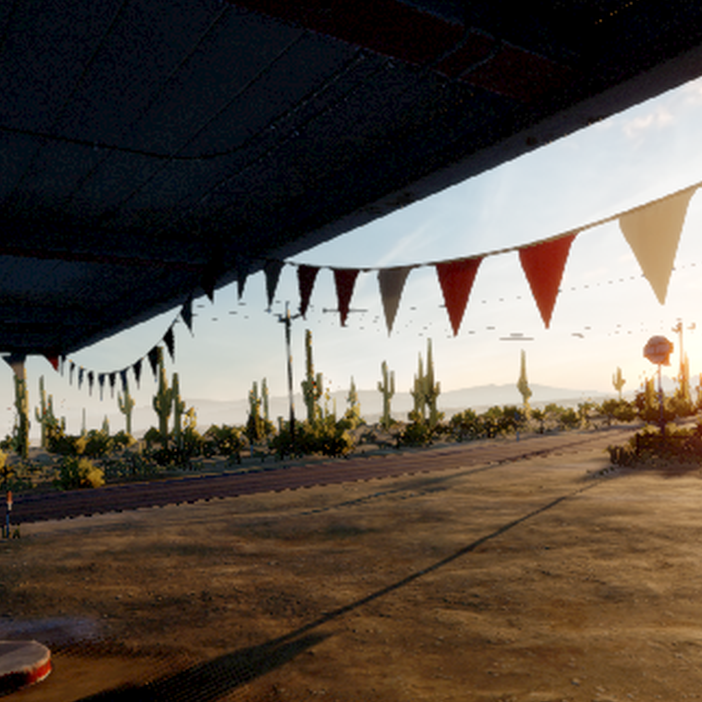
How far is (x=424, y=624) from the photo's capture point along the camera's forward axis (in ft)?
28.7

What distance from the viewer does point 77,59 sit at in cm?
304

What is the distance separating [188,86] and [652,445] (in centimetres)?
2869

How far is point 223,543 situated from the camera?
14.3 metres

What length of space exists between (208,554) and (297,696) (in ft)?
23.8

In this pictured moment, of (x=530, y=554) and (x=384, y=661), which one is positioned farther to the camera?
(x=530, y=554)

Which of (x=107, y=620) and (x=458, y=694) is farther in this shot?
(x=107, y=620)

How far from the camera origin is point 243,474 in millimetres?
29258

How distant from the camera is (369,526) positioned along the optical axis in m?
15.5

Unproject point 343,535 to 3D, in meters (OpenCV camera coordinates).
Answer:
(-0.15, 4.08, 14.92)

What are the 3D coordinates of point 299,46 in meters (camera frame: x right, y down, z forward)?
(-0.21, -1.24, 3.01)

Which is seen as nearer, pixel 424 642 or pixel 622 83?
pixel 622 83

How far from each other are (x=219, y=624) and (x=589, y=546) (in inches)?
274

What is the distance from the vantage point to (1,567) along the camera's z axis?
42.1 feet

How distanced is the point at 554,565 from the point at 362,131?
927 cm

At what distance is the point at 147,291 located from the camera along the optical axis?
746 centimetres

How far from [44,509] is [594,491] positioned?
15.8 meters

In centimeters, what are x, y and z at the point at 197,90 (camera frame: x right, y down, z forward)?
(-70, -118, 335)

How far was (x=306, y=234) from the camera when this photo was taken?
4740mm

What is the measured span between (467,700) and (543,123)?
18.0 feet

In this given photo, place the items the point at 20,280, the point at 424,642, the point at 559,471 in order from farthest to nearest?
the point at 559,471 → the point at 424,642 → the point at 20,280

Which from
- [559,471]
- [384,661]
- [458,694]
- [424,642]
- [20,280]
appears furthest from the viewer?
[559,471]

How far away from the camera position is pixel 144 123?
3665mm
